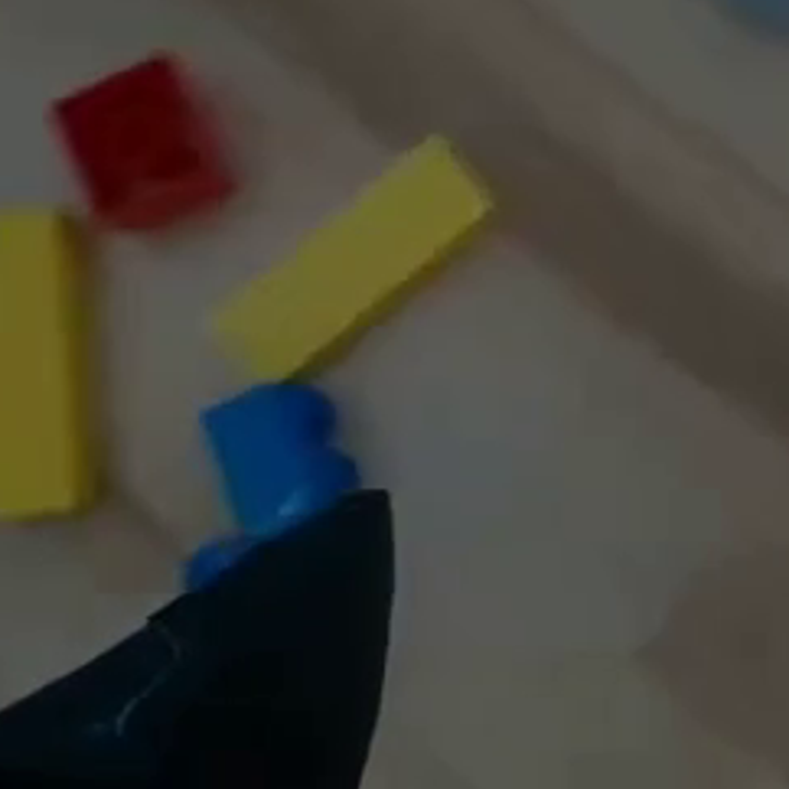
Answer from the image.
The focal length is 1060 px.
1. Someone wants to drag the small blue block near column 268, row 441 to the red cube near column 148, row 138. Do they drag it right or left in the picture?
left
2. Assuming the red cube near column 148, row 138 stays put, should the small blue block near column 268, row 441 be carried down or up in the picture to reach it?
up
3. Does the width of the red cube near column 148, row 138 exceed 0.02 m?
yes
